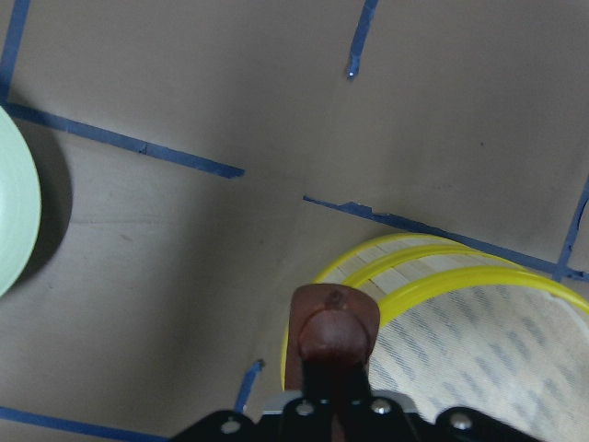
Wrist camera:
From where this photo was taken, how far away is pixel (x=86, y=42)?
[1] 41.2 inches
[2] 18.5 inches
[3] 12.4 inches
[4] 27.6 inches
3
From where this photo was taken, how far away is pixel (x=478, y=305)?
[1] 48.8 inches
[2] 101.1 inches
[3] 23.6 inches
[4] 11.4 inches
4
From where this photo was taken, how far away is pixel (x=516, y=315)?
[1] 1.2 inches
[2] 5.5 inches
[3] 2.6 inches
[4] 11.6 inches
4
From where this photo was taken, how far away is pixel (x=554, y=287)?
[1] 10.0 inches
[2] 21.0 inches
[3] 44.2 inches
1
From where this photo was taken, how far away is pixel (x=530, y=211)?
[1] 8.7 inches
[2] 5.1 inches
[3] 25.4 inches
[4] 14.9 inches
4
From where this photo was taken, how far away is pixel (x=343, y=338)?
[1] 5.7 inches
[2] 3.2 inches
1
I want to know how far pixel (x=162, y=55) is from the camera.
[1] 12.7 inches
[2] 18.7 inches
1
